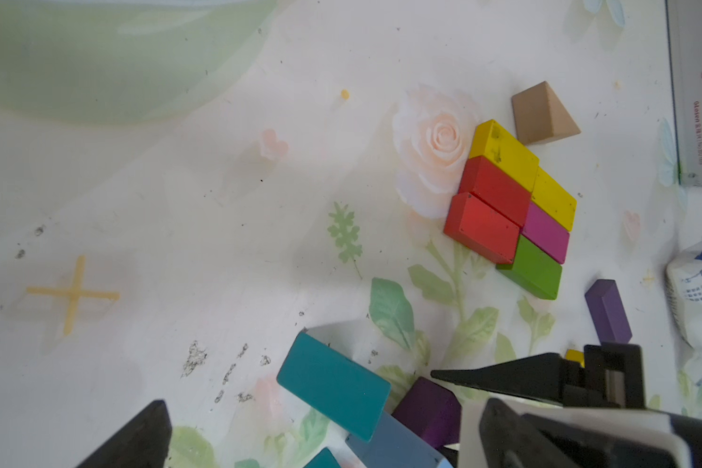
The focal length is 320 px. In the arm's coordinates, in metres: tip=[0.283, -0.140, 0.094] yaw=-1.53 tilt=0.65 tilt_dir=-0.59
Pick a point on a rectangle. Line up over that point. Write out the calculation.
Rectangle: pixel (318, 373)
Going straight down, the gripper lands at: (264, 344)
Gap right in the picture ≈ 0.025 m
Gap up in the picture ≈ -0.014 m
Picture right, in the arm's axes = (cos(yaw), sin(yaw)) = (cos(-1.53), sin(-1.53)) = (0.041, -0.999)
Picture up, in the arm's axes = (-sin(yaw), cos(yaw)) = (0.999, 0.041)
Move = gap right * picture right + gap up * picture up = 0.025 * (0.041, -0.999) + (-0.014) * (0.999, 0.041) = (-0.013, -0.026) m
New position = tip + move = (0.283, -0.140) + (-0.013, -0.026) = (0.270, -0.166) m
Distance to move = sqrt((-0.013)^2 + (-0.026)^2) = 0.029 m
Lined up already (within 0.02 m)? 0.029 >= 0.02, so no
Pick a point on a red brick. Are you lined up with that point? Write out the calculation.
Red brick: pixel (479, 226)
Going straight down, the gripper lands at: (264, 344)
Gap right in the picture ≈ 0.155 m
Gap up in the picture ≈ 0.065 m
Picture right, in the arm's axes = (cos(yaw), sin(yaw)) = (cos(-1.53), sin(-1.53)) = (0.041, -0.999)
Picture up, in the arm's axes = (-sin(yaw), cos(yaw)) = (0.999, 0.041)
Move = gap right * picture right + gap up * picture up = 0.155 * (0.041, -0.999) + 0.065 * (0.999, 0.041) = (0.071, -0.152) m
New position = tip + move = (0.283, -0.140) + (0.071, -0.152) = (0.354, -0.292) m
Distance to move = sqrt(0.071^2 + (-0.152)^2) = 0.168 m
Lined up (within 0.02 m)? 0.168 >= 0.02, so no
